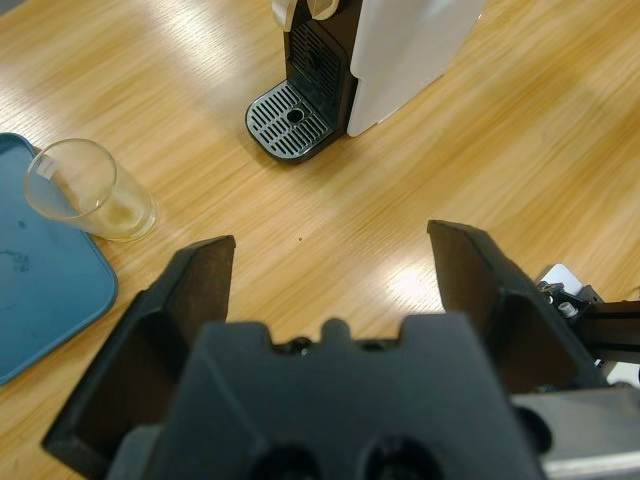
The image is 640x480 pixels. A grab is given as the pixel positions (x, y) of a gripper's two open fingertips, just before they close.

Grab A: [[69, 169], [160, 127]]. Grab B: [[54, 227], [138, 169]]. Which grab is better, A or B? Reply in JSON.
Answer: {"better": "B", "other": "finger_hits_object"}

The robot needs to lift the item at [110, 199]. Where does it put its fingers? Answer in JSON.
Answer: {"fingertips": [[57, 232], [124, 152]]}

